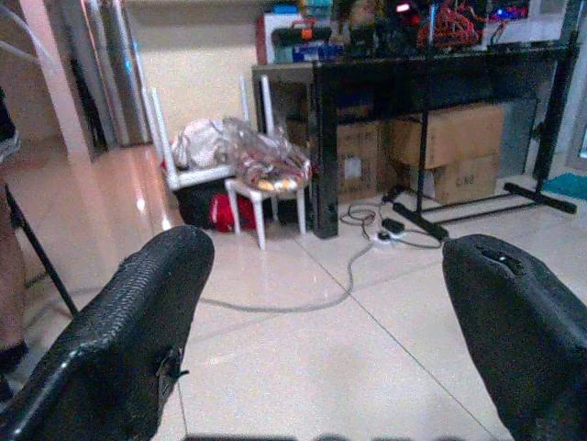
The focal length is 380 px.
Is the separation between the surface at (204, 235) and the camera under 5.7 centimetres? Nope
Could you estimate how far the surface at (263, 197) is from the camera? Around 138.9 centimetres
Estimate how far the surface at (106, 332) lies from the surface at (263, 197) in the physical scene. Around 133.5 centimetres
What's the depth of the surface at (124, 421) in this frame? Around 6.1 centimetres
